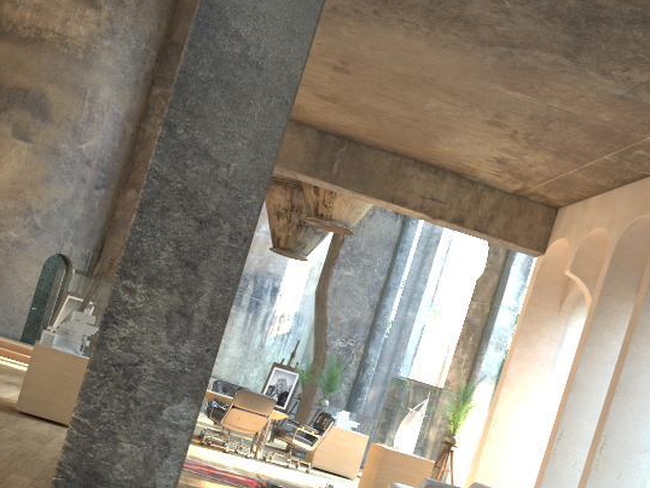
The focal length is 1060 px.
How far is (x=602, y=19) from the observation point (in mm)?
7247

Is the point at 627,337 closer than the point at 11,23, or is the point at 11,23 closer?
the point at 627,337

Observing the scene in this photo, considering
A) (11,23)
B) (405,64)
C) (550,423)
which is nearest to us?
(405,64)

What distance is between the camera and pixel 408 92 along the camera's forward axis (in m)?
9.82

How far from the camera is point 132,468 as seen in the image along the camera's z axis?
3.82 m

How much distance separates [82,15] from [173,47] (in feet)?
9.33

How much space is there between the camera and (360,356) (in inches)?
721

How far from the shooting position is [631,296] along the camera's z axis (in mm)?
10370

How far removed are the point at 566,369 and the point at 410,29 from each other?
21.3 m

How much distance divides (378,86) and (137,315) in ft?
20.8

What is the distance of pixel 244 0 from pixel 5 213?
848 inches

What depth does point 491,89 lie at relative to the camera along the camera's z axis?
360 inches

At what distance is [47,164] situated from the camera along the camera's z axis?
2480 cm

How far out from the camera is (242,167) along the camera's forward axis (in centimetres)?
400

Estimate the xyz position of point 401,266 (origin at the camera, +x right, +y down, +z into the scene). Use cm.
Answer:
(202, 62, 2861)

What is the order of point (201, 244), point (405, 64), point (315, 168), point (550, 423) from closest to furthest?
point (201, 244) < point (405, 64) < point (315, 168) < point (550, 423)

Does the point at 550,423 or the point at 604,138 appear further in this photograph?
the point at 550,423

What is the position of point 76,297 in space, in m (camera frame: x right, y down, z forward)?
(-12.01, 2.56, 50.92)

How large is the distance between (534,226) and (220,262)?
875 centimetres

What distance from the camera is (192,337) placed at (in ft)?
12.8

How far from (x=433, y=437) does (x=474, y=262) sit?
18583 mm

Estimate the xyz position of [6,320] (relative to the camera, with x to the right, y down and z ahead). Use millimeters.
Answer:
(-7412, 1753, 24319)

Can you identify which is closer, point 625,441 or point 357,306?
point 625,441
